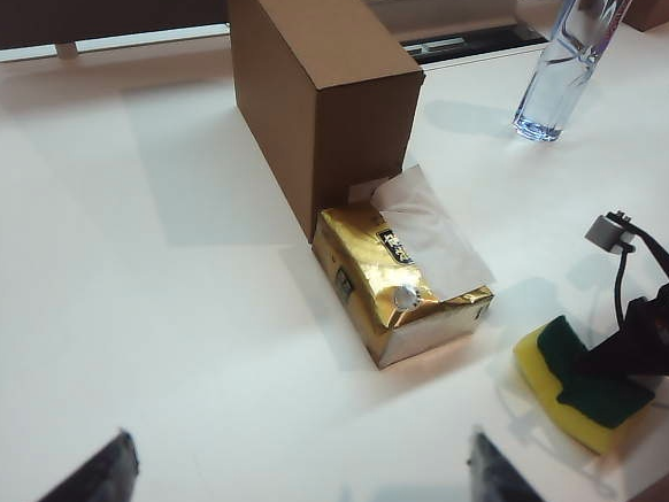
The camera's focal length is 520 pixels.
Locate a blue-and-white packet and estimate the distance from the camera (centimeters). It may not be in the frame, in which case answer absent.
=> absent
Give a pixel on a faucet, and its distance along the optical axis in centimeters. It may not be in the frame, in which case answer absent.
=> absent
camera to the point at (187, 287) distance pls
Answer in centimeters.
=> roughly 45.9 centimeters
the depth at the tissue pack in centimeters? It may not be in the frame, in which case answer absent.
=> roughly 40.2 centimeters
